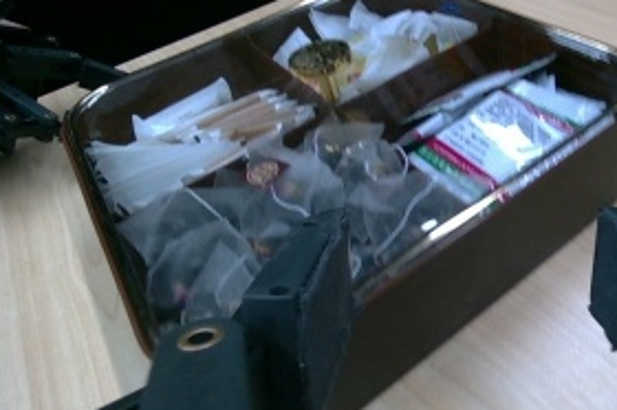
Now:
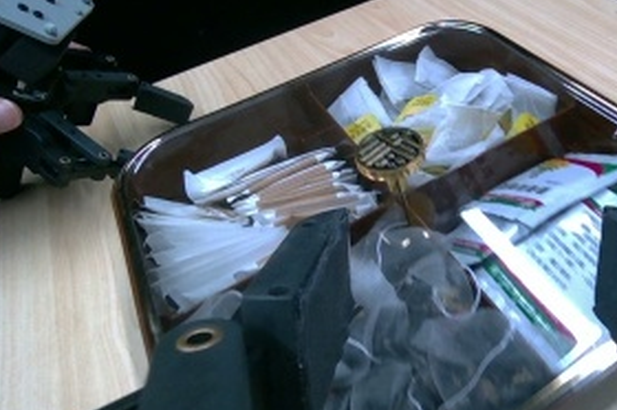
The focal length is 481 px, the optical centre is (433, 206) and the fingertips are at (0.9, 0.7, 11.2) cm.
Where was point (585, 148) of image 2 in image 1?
[504, 66]
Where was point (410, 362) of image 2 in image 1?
[346, 220]
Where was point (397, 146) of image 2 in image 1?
[326, 51]
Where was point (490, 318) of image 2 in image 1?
[415, 177]
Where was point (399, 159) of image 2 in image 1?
[328, 59]
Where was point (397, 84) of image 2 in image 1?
[333, 32]
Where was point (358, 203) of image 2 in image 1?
[296, 115]
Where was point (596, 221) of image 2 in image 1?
[510, 103]
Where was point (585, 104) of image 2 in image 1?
[500, 24]
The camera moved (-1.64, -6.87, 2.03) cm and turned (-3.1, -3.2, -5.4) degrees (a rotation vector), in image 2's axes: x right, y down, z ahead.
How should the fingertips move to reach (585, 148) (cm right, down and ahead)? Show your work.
In image 1: (504, 66)
Lens distortion: small
With the camera's turn undone = (504, 66) rotated by (3.1, 3.2, 5.4) degrees = (548, 44)
Disparity in y = 44 − 148 = -104 px
Pixels from centre = 44 − 206 = -162 px
Depth = (focal length × move down − pixels from centre × move ahead) / disparity = (481 × (-6.87) − (-162) × 2.03) / (-104) = (-3304.47 − (-328.86)) / (-104) = -2975.61 / (-104) = 28.6 cm
Right of the camera = (x − centre x) × depth / focal length = (585 − 433) × 28.6 / 481 = 9.0 cm
Down from the camera = (y − centre y) × depth / focal length = (148 − 206) × 28.6 / 481 = -3.4 cm
Offset = (right, down, depth) − fingertips = (9.0, -3.4, 28.6) − (0.9, 0.7, 11.2) = (8.1, -4.1, 17.4) cm
Between the fingers? no
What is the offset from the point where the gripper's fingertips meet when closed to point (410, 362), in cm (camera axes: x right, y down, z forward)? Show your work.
In image 1: (346, 220)
Lens distortion: small
With the camera's turn undone = (346, 220) rotated by (3.1, 3.2, 5.4) degrees = (374, 187)
Disparity in y = 187 − 362 = -175 px
Pixels from centre = 187 − 206 = -19 px
Depth = (focal length × move down − pixels from centre × move ahead) / disparity = (481 × (-6.87) − (-19) × 2.03) / (-175) = (-3304.47 − (-38.57)) / (-175) = -3265.9 / (-175) = 18.7 cm
Right of the camera = (x − centre x) × depth / focal length = (410 − 433) × 18.7 / 481 = -0.9 cm
Down from the camera = (y − centre y) × depth / focal length = (362 − 206) × 18.7 / 481 = 6.1 cm
Offset = (right, down, depth) − fingertips = (-0.9, 6.1, 18.7) − (0.9, 0.7, 11.2) = (-1.8, 5.4, 7.5) cm
Between the fingers? no
